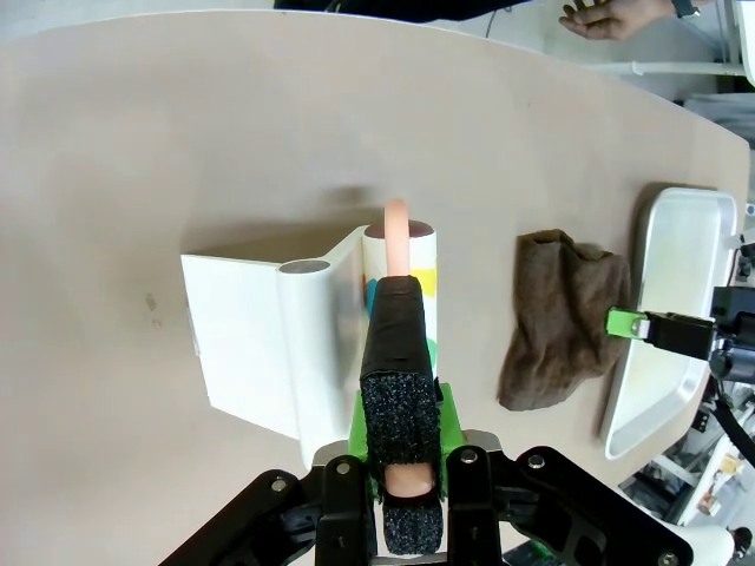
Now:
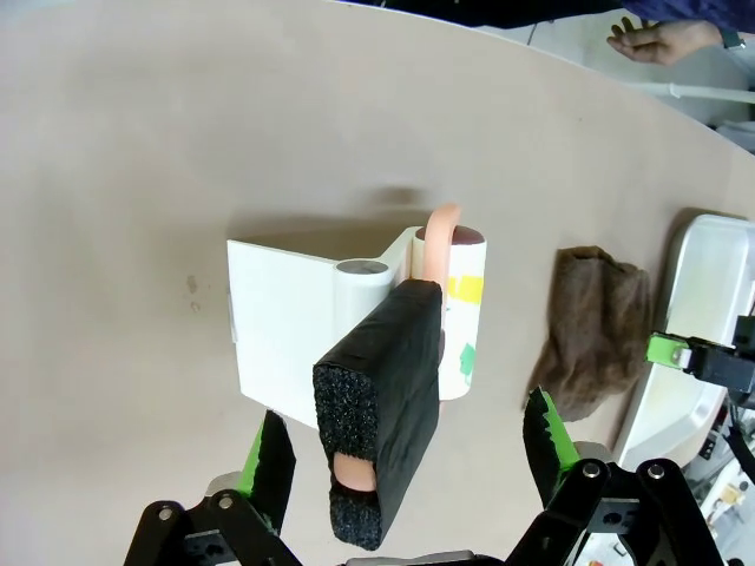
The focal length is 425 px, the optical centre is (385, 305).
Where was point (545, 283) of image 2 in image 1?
[508, 270]
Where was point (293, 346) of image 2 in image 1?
[250, 353]
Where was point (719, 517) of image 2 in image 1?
[720, 487]
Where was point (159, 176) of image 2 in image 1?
[111, 198]
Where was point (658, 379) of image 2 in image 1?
[638, 357]
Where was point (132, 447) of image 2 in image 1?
[111, 466]
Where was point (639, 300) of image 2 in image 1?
[608, 279]
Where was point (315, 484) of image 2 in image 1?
hidden
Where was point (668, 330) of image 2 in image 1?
[642, 307]
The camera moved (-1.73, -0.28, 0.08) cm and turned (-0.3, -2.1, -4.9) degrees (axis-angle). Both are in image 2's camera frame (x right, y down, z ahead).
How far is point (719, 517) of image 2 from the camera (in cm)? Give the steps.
In image 1: (720, 487)
Lens distortion: too large to triangulate
Estimated depth ≈ 152.9 cm
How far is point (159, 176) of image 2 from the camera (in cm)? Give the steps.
In image 1: (111, 198)
Lens distortion: too large to triangulate
Estimated depth ≈ 20.4 cm
